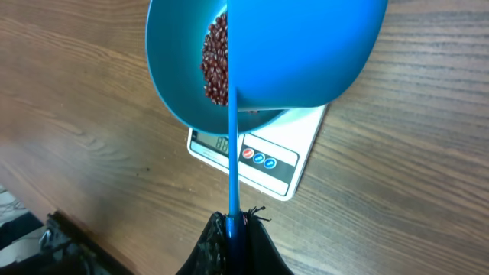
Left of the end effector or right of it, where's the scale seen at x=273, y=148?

right

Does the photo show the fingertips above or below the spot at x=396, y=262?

above

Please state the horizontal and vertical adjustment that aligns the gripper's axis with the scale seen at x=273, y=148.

right: 0.033 m and down: 0.053 m

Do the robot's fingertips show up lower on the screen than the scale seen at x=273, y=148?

yes

